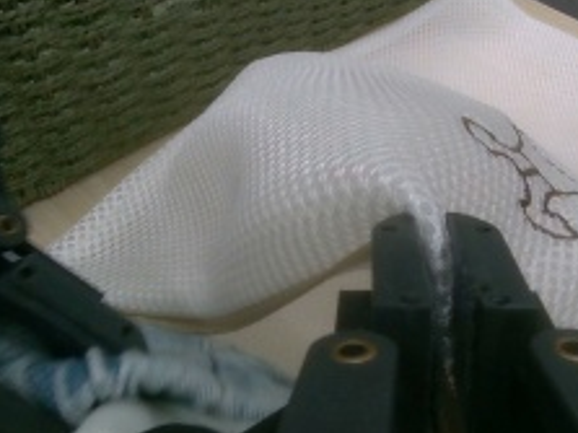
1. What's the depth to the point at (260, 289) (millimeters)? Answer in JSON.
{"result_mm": 164}
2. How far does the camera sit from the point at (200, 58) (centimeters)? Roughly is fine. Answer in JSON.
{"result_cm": 32}
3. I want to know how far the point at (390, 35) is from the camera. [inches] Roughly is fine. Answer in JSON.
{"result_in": 15}
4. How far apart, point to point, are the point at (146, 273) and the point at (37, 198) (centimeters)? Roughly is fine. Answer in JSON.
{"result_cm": 13}
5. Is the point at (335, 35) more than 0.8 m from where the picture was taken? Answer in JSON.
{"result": false}
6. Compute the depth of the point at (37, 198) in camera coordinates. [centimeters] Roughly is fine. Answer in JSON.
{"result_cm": 30}
